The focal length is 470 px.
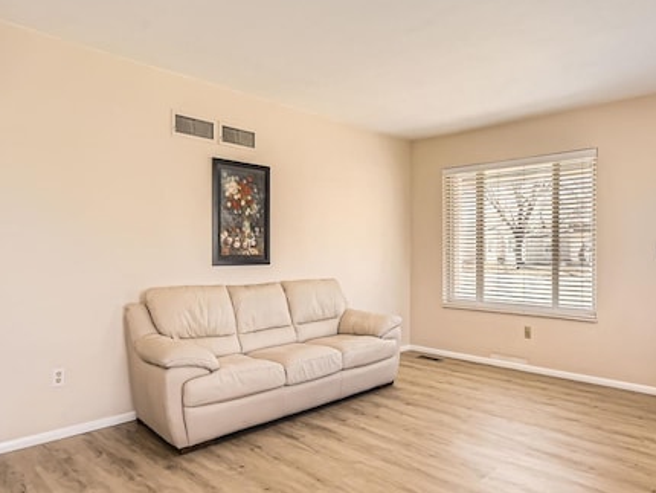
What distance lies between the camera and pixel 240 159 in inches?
167

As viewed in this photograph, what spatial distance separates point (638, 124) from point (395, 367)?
3.00 m

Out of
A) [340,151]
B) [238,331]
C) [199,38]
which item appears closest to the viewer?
[199,38]

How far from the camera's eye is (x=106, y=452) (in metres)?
3.01

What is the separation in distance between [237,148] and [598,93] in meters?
3.13

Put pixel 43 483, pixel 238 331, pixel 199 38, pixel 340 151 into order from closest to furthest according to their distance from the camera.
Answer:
pixel 43 483 < pixel 199 38 < pixel 238 331 < pixel 340 151

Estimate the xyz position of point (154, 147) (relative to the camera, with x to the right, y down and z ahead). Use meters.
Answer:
(-1.28, -0.74, 3.74)

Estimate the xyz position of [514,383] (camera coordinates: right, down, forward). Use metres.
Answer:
(1.73, 1.27, 4.14)

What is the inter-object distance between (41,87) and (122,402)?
7.15 feet

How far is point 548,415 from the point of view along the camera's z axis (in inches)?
130

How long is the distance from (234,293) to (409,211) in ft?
8.80

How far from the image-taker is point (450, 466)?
103 inches

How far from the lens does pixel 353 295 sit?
5.14 metres

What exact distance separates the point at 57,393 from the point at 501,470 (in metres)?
2.85

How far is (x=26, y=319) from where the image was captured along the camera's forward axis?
3.16 m

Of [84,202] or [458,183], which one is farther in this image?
[458,183]

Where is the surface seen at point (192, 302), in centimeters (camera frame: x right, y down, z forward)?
(-100, 43, 366)

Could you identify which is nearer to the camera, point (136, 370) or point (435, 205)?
point (136, 370)

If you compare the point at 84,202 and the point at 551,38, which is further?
the point at 84,202

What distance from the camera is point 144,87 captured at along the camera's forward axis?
368 centimetres

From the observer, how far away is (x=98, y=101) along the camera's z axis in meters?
3.48

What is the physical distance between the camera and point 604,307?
403cm

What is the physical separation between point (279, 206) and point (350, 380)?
1.74 m
